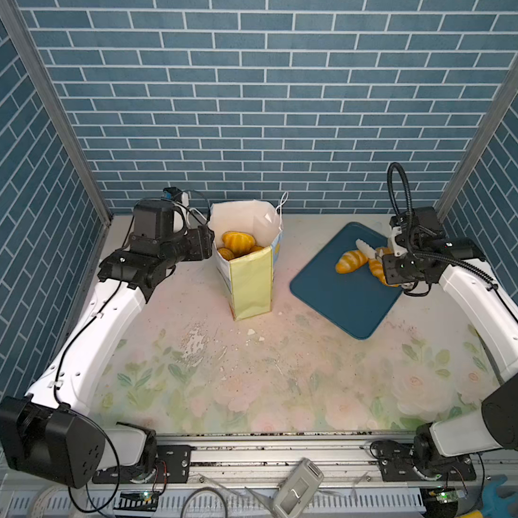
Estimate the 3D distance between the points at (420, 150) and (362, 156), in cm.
17.3
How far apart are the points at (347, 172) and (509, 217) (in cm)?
46.5
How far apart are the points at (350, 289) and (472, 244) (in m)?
0.506
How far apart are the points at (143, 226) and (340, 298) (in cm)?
65.0
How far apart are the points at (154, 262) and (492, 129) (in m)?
1.021
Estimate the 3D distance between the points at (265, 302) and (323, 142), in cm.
51.3
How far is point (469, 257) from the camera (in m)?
0.557
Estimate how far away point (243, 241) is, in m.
0.986
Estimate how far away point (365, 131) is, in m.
1.026
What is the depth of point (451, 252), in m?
0.561
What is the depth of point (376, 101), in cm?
97.8
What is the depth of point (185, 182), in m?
1.186
